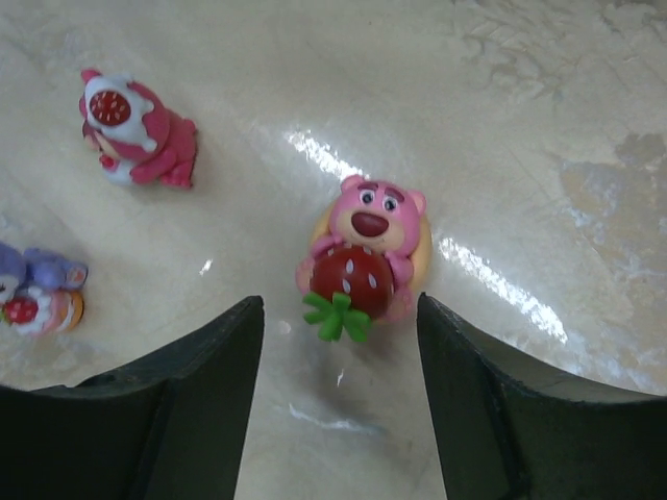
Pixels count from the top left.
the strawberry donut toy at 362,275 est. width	0.048 meters.
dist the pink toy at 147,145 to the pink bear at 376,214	0.098 meters.
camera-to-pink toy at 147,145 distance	0.167 meters.
